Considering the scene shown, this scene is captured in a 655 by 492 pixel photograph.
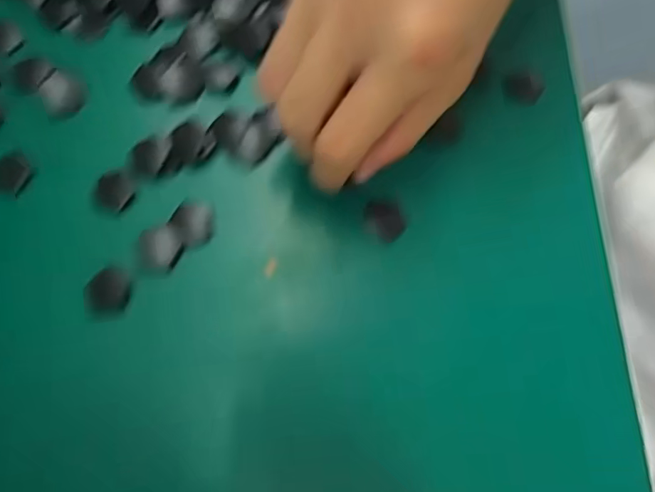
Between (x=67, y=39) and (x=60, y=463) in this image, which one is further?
(x=67, y=39)

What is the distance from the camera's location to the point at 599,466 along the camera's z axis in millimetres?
218

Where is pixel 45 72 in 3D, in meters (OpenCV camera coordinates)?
(-0.137, -0.084, 0.236)

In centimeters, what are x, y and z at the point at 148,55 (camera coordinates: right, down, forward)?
(-8.9, -9.5, 24.3)

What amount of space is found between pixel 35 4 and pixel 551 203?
28.2cm

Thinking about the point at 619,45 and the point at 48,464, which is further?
the point at 619,45

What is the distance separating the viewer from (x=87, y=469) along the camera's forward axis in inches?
6.66

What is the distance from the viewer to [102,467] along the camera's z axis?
17.1 cm

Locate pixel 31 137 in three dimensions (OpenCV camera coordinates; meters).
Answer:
(-0.136, -0.050, 0.224)

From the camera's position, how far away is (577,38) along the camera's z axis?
1.424 ft

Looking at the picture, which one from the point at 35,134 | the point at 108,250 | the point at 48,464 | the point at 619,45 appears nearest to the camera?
the point at 48,464

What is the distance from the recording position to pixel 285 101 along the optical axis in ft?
0.580

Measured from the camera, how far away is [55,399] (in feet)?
0.592

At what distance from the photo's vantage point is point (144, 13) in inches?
9.74

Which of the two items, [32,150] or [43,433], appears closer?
[43,433]

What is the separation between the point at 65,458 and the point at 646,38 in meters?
0.515

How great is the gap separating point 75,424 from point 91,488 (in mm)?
24

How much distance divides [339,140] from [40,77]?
162 millimetres

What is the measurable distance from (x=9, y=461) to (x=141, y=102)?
0.158 metres

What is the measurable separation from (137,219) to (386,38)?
0.127 m

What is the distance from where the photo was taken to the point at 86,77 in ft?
0.780

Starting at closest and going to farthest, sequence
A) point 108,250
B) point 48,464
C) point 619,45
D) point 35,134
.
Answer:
1. point 48,464
2. point 108,250
3. point 35,134
4. point 619,45

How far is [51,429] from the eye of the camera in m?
0.174
